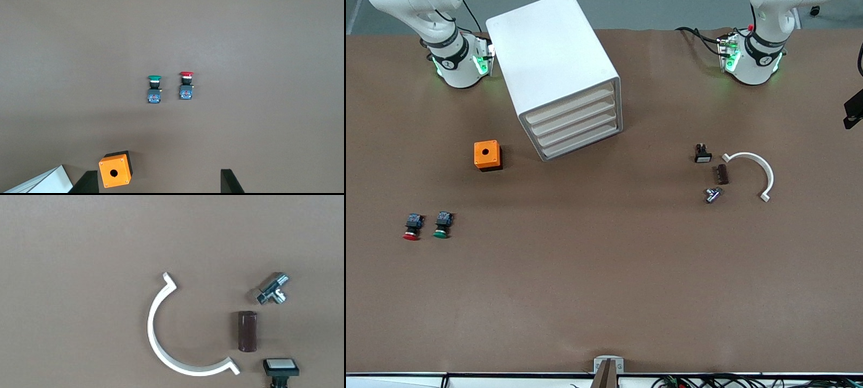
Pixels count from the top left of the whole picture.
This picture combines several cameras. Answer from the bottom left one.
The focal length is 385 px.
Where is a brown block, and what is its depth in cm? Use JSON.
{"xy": [248, 331], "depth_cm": 60.1}
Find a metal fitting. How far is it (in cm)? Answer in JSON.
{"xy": [274, 287], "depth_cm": 59.6}
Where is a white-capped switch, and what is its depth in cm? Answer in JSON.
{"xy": [280, 369], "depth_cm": 60.5}
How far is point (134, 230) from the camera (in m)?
0.611
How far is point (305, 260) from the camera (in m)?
0.606
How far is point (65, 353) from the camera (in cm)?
64.9
